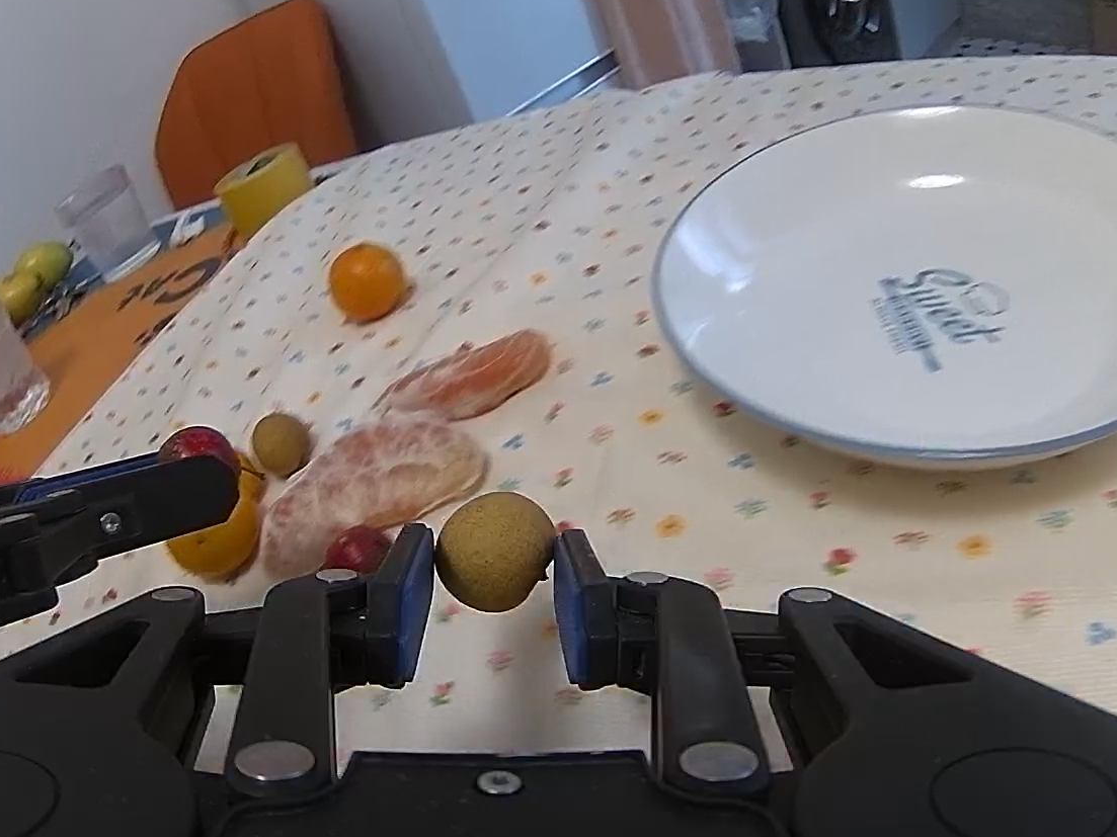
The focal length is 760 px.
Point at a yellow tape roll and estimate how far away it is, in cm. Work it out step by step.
Pixel: (271, 180)
Opposite edges: (227, 215), (302, 154)
Span in the image = sqrt((302 - 227)**2 + (215 - 154)**2) = 97 px
Physical span ~ 8.0 cm
Depth = focal length * physical span / span in the image = 760 * 8.0 / 97 = 62.7 cm
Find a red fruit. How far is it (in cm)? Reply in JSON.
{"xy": [362, 541], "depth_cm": 24.1}
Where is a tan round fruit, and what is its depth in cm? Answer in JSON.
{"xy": [496, 541], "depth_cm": 13.5}
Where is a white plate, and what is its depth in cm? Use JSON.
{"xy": [946, 285], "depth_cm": 24.1}
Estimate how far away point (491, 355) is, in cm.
29.1
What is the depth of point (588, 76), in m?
1.185
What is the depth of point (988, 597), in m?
0.155
